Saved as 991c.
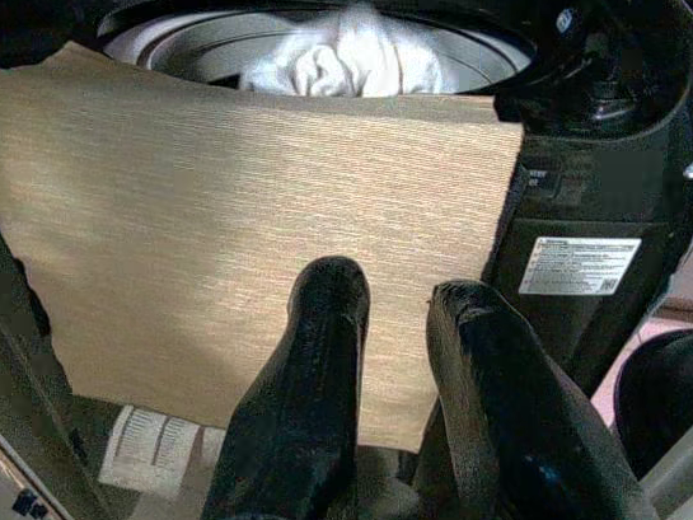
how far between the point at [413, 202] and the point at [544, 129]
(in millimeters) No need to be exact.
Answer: 82 mm
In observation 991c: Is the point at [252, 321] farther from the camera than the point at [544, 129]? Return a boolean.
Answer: True
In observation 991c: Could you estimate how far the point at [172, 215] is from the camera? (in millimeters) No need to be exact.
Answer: 313 mm
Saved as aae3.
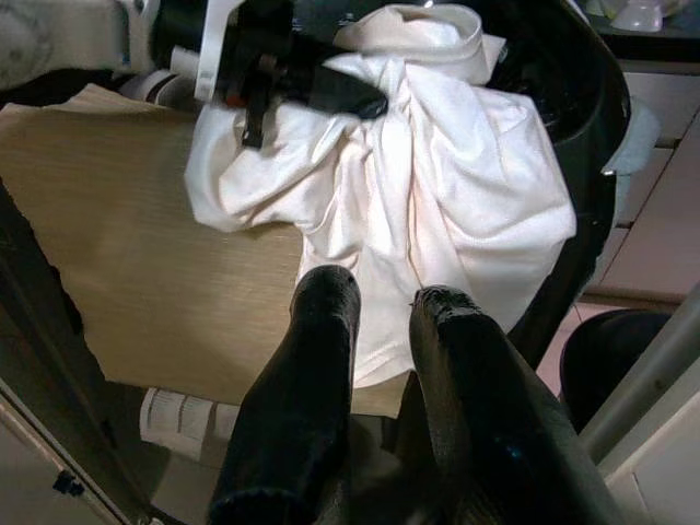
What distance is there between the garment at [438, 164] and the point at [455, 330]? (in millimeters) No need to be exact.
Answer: 204 mm
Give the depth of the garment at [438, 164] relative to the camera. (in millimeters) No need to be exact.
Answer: 264 mm
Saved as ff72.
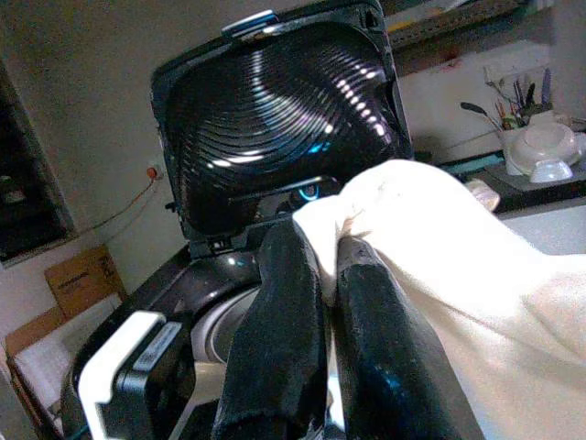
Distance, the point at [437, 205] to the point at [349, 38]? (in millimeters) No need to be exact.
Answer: 614 mm
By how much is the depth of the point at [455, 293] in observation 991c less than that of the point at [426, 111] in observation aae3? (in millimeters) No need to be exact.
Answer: 172 mm
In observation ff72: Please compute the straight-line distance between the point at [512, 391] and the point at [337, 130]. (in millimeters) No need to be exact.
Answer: 601 mm
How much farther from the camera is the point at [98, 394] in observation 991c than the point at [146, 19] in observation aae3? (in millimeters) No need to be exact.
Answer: 230 mm
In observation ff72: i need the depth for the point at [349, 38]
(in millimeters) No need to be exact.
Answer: 633 mm
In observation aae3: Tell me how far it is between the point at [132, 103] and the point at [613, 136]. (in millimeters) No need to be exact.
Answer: 365 mm
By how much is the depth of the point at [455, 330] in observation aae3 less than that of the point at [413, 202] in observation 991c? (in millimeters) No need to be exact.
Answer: 212 mm
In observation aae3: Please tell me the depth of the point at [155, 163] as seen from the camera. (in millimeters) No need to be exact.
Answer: 303 mm
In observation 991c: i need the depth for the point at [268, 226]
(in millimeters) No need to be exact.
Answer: 306 mm
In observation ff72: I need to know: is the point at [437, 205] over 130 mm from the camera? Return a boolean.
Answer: False
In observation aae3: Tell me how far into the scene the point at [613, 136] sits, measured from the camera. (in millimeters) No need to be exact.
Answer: 293 mm
